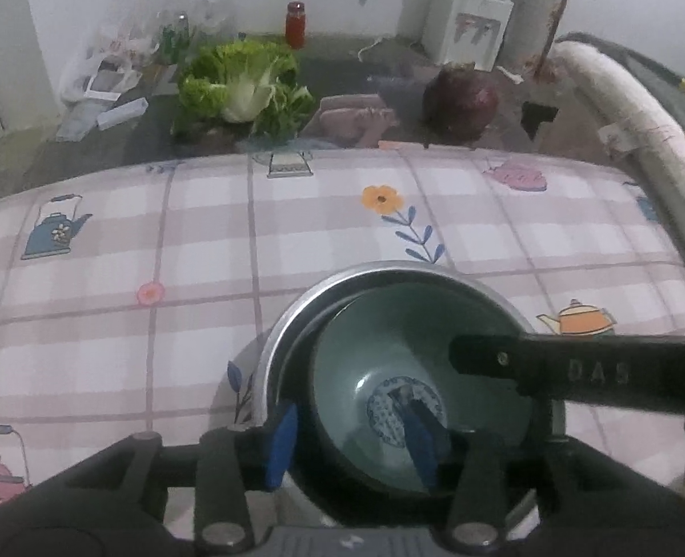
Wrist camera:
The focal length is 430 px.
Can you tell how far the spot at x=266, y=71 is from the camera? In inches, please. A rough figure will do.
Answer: 18
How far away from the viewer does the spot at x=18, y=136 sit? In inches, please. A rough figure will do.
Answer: 46
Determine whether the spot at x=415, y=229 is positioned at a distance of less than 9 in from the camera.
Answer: No
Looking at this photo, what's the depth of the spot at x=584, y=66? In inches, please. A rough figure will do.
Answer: 22
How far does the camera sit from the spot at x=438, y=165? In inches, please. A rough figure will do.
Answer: 16
